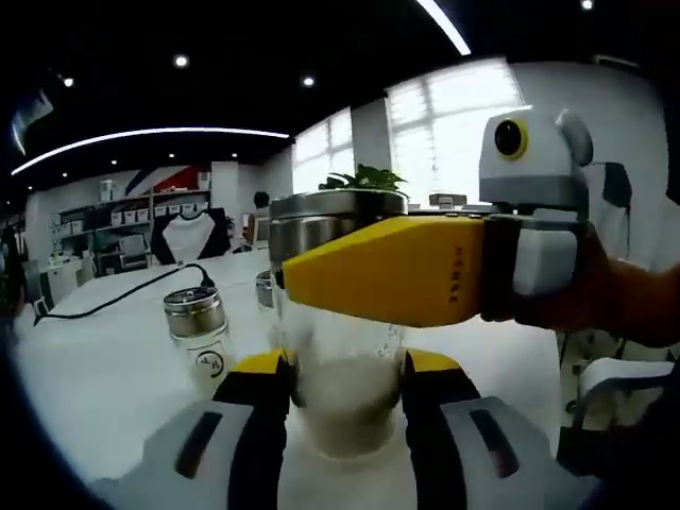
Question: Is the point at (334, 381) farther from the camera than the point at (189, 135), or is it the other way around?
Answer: Of the point at (334, 381) and the point at (189, 135), the one sitting further away is the point at (189, 135).

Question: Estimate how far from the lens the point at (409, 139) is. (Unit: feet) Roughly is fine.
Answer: The point at (409, 139) lies at roughly 8 feet from the camera.

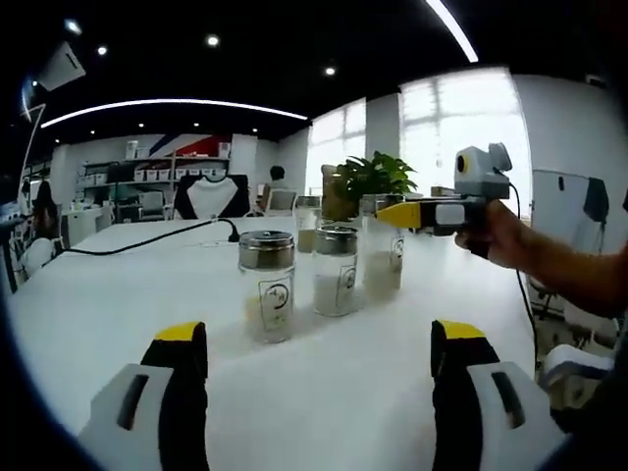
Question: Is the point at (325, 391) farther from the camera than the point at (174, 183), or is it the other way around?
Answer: Of the point at (325, 391) and the point at (174, 183), the one sitting further away is the point at (174, 183).

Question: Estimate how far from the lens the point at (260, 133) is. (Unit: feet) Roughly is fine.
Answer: The point at (260, 133) lies at roughly 16 feet from the camera.

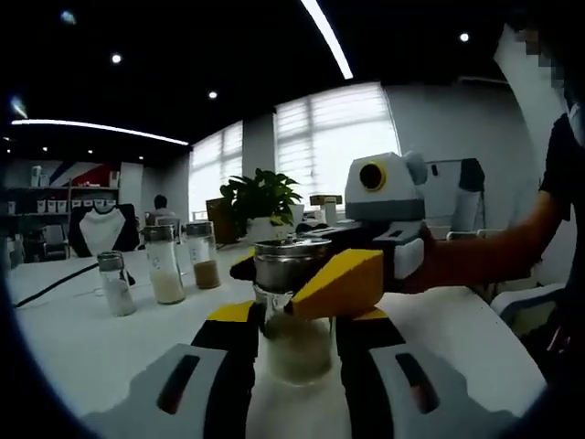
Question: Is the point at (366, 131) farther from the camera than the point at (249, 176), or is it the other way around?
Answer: Of the point at (366, 131) and the point at (249, 176), the one sitting further away is the point at (249, 176).

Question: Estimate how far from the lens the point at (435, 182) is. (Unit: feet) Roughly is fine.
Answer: The point at (435, 182) lies at roughly 6 feet from the camera.

